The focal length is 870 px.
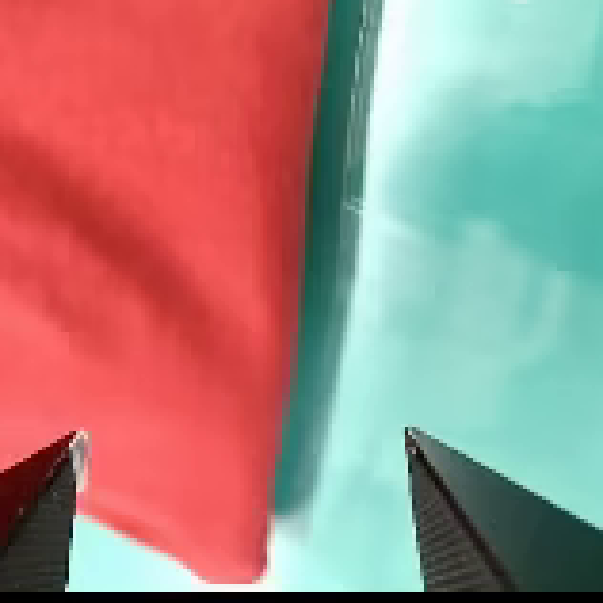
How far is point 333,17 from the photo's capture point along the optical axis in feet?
0.64

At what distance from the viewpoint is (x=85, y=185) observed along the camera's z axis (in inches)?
8.60

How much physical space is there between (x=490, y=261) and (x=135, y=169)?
3.43 inches

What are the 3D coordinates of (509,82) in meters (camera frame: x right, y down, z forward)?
(0.042, -0.045, 0.188)

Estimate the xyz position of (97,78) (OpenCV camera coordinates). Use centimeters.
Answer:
(-4.9, -5.4, 20.7)

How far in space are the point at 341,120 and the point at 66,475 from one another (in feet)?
0.34

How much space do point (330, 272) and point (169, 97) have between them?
5.7 centimetres

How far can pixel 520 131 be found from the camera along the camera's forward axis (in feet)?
0.63

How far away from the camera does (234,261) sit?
217 millimetres

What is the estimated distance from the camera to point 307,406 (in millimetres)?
232

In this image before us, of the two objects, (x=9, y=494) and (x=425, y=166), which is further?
(x=425, y=166)

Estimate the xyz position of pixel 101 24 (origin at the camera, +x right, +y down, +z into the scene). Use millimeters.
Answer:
(-47, -65, 202)

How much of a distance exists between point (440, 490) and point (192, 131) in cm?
10.3

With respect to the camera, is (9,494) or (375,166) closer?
(9,494)

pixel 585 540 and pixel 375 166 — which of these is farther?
pixel 375 166

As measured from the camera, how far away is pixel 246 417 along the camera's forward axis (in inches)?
9.13

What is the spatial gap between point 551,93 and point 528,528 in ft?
0.32

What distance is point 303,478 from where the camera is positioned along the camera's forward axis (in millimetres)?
242

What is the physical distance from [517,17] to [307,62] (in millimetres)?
43

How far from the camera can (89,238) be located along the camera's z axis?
222 millimetres

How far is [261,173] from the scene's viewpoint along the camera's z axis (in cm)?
20.6
